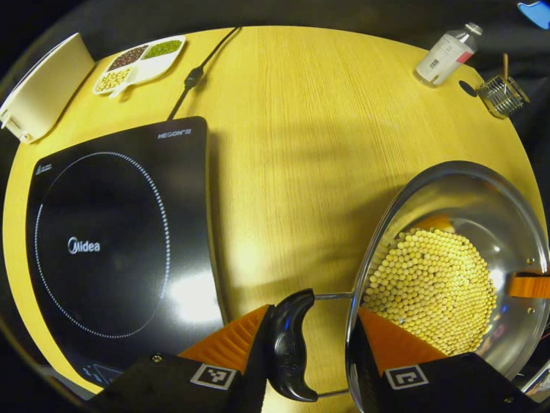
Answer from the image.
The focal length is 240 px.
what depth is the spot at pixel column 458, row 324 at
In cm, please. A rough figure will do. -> Approximately 15cm.
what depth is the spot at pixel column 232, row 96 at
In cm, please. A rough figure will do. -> Approximately 27cm.
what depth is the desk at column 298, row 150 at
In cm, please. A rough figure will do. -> Approximately 25cm.
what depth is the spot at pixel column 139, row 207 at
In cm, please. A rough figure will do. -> Approximately 18cm.
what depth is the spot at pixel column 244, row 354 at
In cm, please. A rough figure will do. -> Approximately 9cm.
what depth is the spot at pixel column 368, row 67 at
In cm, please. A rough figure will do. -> Approximately 30cm.
